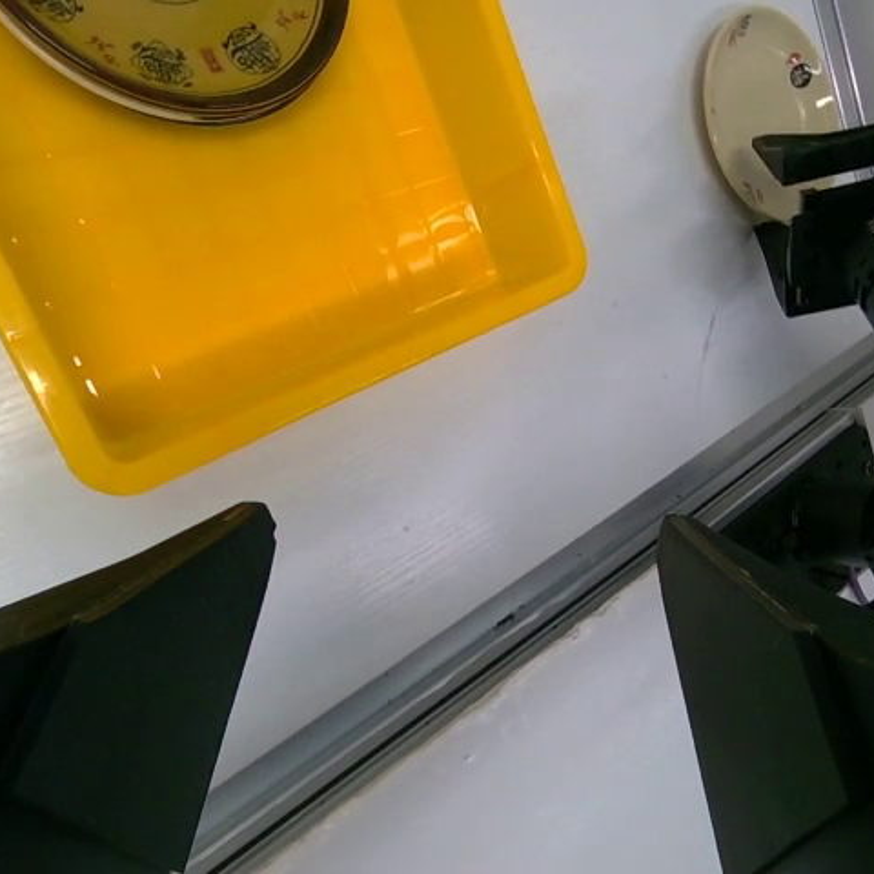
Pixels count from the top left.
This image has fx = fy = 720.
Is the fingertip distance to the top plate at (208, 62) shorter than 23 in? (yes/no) yes
